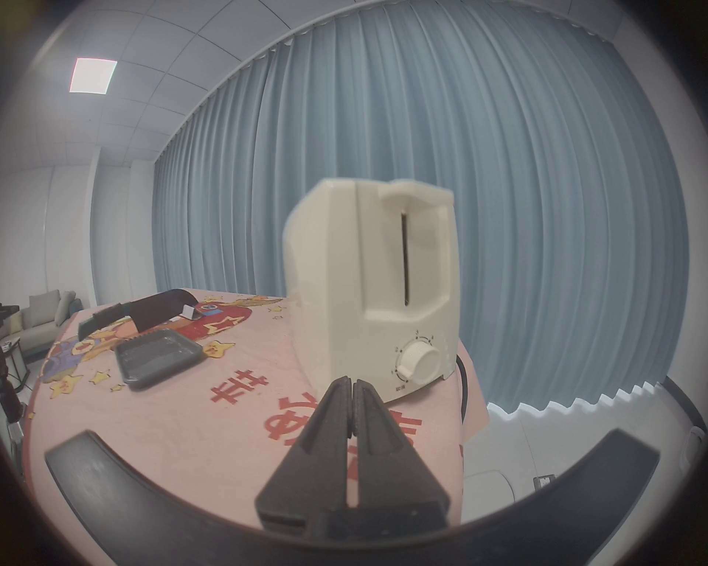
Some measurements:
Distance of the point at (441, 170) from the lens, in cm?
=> 76.1 centimeters.
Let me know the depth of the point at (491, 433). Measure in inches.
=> 26.5 inches.
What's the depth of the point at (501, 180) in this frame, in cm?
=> 65.3 centimeters.
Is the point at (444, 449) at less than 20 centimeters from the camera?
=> Yes.
